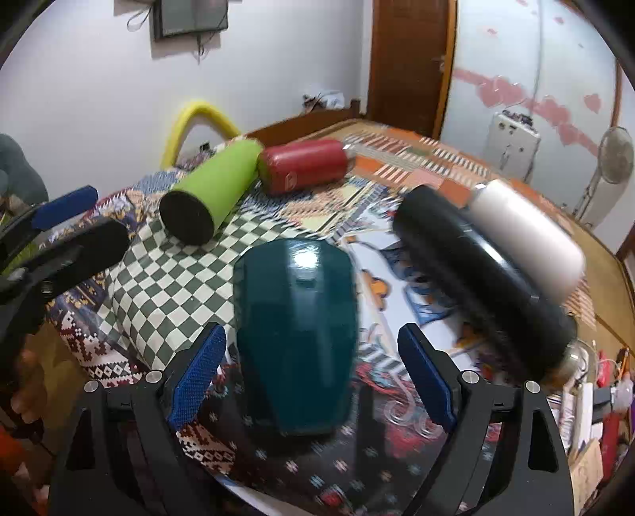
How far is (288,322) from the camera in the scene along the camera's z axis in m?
0.101

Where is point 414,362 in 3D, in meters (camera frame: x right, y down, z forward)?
(0.044, 0.042, 0.091)

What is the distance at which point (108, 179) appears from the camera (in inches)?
31.95

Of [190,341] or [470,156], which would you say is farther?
[470,156]

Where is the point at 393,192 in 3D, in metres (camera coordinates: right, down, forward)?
(0.114, -0.097, 0.313)

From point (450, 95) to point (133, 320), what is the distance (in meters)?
2.212

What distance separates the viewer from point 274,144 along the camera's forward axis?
2.741 feet

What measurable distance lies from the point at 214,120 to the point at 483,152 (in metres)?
1.727

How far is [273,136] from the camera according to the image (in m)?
0.810

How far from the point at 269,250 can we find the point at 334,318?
0.045 metres

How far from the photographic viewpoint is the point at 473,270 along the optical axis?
0.149 meters

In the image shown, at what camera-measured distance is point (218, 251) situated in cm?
22.7

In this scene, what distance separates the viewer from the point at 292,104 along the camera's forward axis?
62.84 inches

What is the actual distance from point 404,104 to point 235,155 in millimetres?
2650

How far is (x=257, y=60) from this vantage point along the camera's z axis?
1126 mm

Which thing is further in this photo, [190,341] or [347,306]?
[190,341]

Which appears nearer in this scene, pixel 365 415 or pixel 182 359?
pixel 182 359

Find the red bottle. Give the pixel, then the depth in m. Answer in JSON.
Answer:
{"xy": [305, 167], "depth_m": 0.275}
